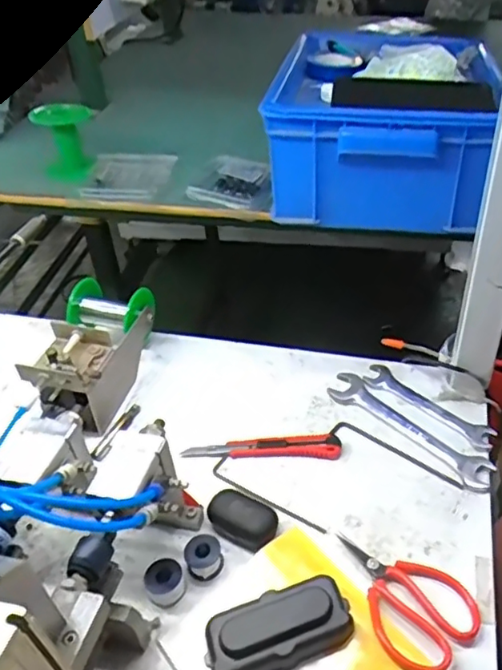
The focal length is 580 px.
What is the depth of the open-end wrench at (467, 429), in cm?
63.3
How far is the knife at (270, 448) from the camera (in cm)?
58.9
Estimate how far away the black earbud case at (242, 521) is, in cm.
51.7
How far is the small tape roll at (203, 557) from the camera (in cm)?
48.9
